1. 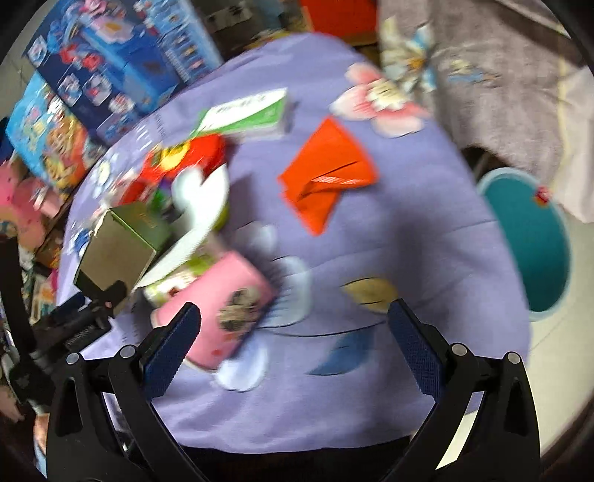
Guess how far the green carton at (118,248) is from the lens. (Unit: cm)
16.8 centimetres
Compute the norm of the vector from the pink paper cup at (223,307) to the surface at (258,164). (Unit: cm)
18.5 centimetres
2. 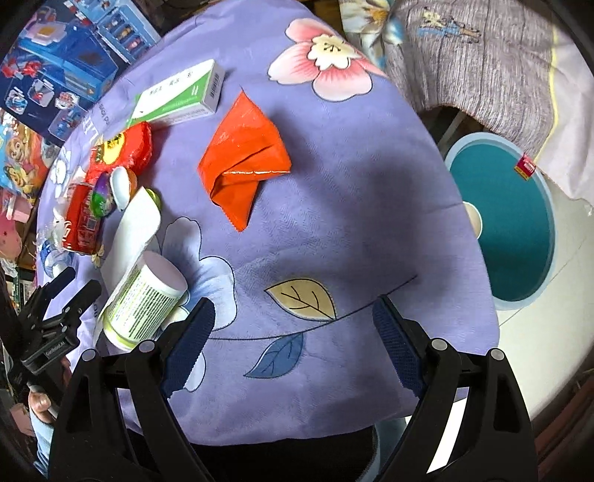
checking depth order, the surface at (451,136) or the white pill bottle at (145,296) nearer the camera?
the white pill bottle at (145,296)
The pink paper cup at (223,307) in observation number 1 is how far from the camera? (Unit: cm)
15.5 centimetres
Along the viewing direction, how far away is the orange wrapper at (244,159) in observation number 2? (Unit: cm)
14.3 centimetres
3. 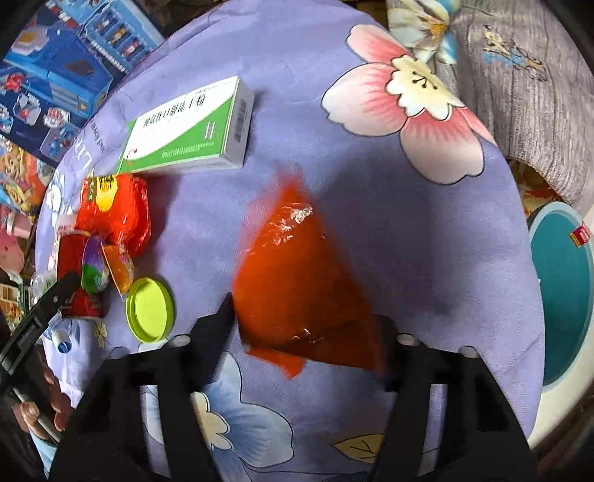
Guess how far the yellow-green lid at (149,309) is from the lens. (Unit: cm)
15.9 centimetres
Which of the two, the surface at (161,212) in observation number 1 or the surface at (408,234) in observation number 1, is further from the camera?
the surface at (161,212) in observation number 1
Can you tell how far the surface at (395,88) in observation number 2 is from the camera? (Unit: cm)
17.0 centimetres
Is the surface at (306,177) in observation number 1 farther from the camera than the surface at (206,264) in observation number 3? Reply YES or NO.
YES
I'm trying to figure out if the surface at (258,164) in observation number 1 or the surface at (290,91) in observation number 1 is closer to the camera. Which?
the surface at (258,164) in observation number 1
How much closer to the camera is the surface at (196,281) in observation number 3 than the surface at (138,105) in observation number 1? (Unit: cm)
23.8 centimetres
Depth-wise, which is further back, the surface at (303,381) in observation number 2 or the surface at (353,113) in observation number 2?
the surface at (353,113) in observation number 2
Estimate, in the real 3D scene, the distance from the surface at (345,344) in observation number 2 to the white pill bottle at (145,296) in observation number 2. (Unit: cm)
15.6 centimetres
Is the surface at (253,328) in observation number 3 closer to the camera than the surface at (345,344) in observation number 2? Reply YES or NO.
YES
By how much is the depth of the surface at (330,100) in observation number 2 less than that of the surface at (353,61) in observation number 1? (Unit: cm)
9.4 centimetres
